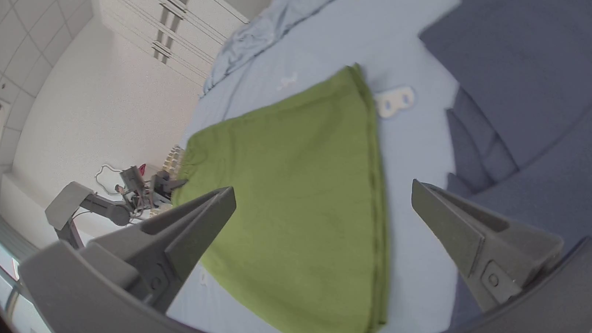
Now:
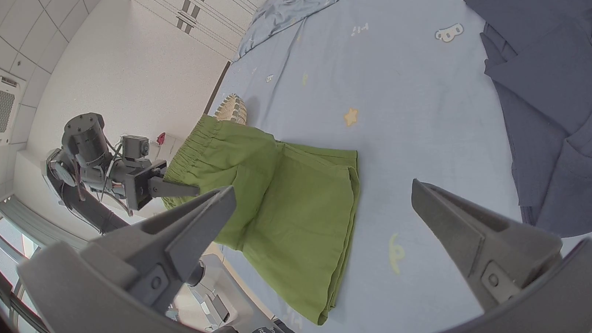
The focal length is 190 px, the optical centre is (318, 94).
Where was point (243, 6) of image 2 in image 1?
[214, 37]
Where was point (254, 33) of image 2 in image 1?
[214, 70]
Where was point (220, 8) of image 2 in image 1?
[191, 39]
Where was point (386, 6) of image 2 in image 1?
[320, 50]
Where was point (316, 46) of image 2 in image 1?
[250, 98]
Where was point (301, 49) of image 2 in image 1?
[239, 99]
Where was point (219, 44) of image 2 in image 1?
[195, 75]
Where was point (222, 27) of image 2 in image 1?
[196, 58]
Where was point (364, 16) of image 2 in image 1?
[297, 63]
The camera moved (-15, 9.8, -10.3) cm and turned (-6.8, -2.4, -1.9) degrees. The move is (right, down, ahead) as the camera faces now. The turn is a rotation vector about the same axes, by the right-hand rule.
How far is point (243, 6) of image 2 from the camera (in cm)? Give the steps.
Same point in image 1: (214, 37)
Lens distortion: too large to triangulate
Depth: about 152.9 cm
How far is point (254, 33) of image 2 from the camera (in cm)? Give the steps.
Same point in image 1: (214, 70)
Lens distortion: too large to triangulate
Depth: about 107.4 cm
